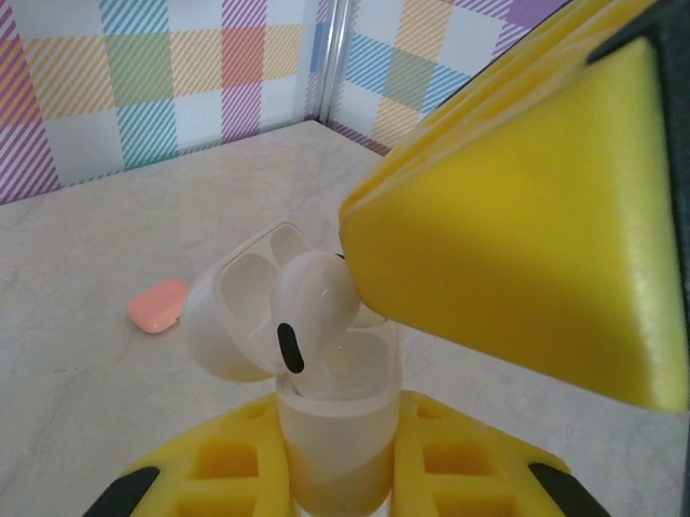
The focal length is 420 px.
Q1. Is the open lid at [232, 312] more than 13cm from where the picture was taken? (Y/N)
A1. N

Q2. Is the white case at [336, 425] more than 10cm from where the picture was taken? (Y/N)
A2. N

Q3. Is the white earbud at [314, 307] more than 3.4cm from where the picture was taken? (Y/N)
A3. Y

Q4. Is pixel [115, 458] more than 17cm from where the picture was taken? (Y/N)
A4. Y

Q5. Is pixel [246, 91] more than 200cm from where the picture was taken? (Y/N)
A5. N

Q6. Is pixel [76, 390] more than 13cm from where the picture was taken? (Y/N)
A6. Y

